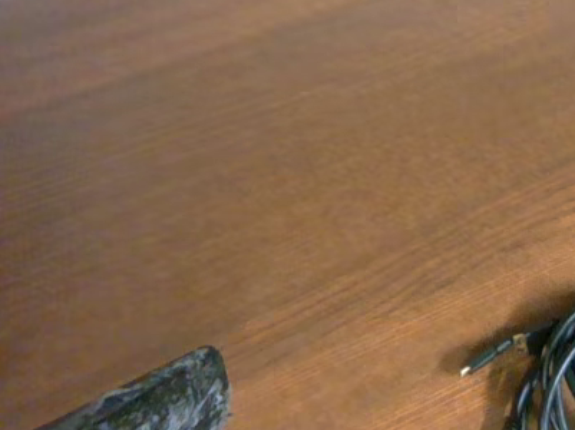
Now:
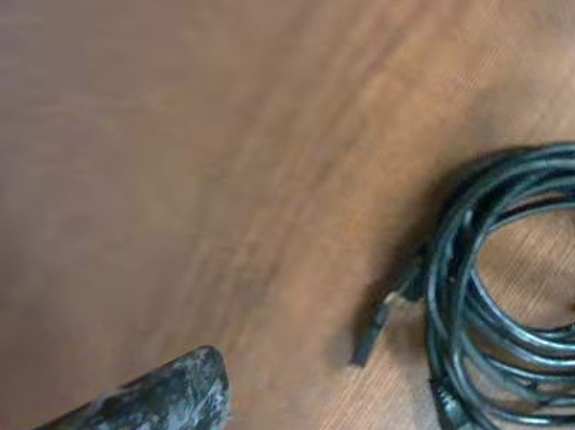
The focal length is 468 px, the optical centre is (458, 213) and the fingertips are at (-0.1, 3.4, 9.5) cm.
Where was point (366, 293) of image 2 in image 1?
[496, 331]
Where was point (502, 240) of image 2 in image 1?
out of view
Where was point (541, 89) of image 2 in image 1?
out of view
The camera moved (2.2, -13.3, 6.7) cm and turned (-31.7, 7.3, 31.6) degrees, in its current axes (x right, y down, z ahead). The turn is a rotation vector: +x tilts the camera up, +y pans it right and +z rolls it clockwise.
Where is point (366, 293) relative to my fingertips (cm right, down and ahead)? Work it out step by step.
In image 1: (496, 331)
Lens distortion: small
Corrected for the turn = (496, 331) rotated by (31.7, -7.3, -31.6) degrees = (423, 56)
Parallax in y = 56 - 293 = -237 px
Pixels from centre = 56 - 213 = -157 px
Depth = (focal length * move down - pixels from centre * move ahead) / parallax = (468 * (-13.3) - (-157) * 6.7) / (-237) = (-6224.4 - (-1051.9)) / (-237) = -5172.5 / (-237) = 21.8 cm
Right of the camera = (x - centre x) * depth / focal length = (366 - 458) * 21.8 / 468 = -4.3 cm
Down from the camera = (y - centre y) * depth / focal length = (293 - 213) * 21.8 / 468 = 3.7 cm
Offset = (right, down, depth) - fingertips = (-4.3, 3.7, 21.8) - (-0.1, 3.4, 9.5) = (-4.2, 0.3, 12.3) cm
Would the fingertips close on that exact spot? no
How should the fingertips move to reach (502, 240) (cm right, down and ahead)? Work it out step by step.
In image 1: out of view, so can't triangulate
Depth: about 21.9 cm
Right of the camera = (x - centre x) * depth / focal length = (502 - 458) * 21.9 / 468 = 2.1 cm
Down from the camera = (y - centre y) * depth / focal length = (240 - 213) * 21.9 / 468 = 1.3 cm
Offset = (right, down, depth) - fingertips = (2.1, 1.3, 21.9) - (-0.1, 3.4, 9.5) = (2.2, -2.1, 12.4) cm
Would the fingertips close on that exact spot? no
